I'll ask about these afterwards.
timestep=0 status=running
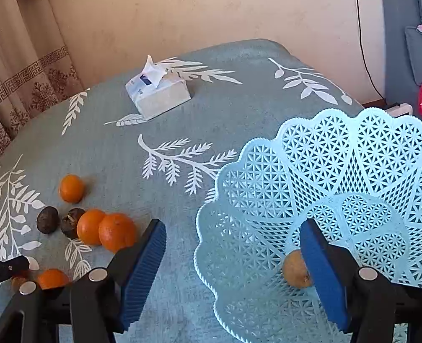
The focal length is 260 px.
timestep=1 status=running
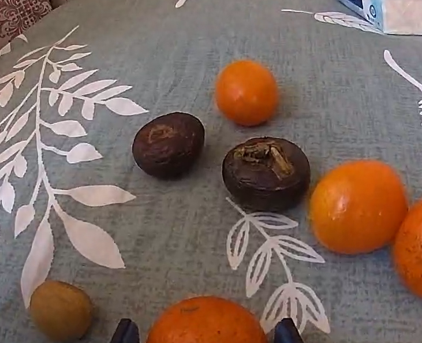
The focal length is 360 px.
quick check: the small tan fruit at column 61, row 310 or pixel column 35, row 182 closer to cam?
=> the small tan fruit at column 61, row 310
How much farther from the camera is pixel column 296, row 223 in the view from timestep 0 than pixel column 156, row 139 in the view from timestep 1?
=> 31 millimetres
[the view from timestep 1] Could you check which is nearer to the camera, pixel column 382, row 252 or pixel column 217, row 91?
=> pixel column 382, row 252
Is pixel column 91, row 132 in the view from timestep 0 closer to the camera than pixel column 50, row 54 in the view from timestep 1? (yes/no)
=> no
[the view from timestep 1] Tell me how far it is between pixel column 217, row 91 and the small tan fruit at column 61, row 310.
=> 146 millimetres
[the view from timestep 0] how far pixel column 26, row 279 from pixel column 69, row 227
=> 95 millimetres
